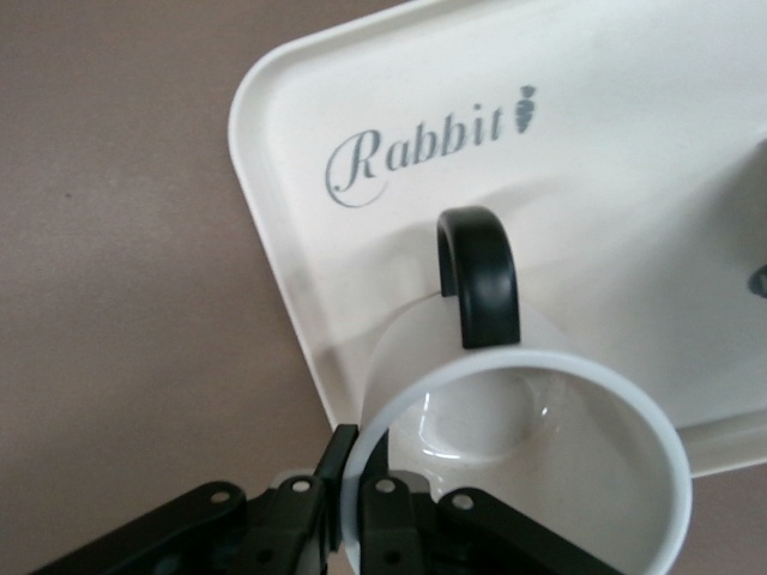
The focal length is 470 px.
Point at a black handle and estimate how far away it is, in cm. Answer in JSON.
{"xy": [479, 276], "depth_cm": 11.7}
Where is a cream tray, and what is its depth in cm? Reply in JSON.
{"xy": [623, 156], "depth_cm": 18.0}
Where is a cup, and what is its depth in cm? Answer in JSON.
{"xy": [527, 443], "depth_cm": 19.8}
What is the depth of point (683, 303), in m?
0.198
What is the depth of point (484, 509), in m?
0.108
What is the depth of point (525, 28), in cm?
16.8
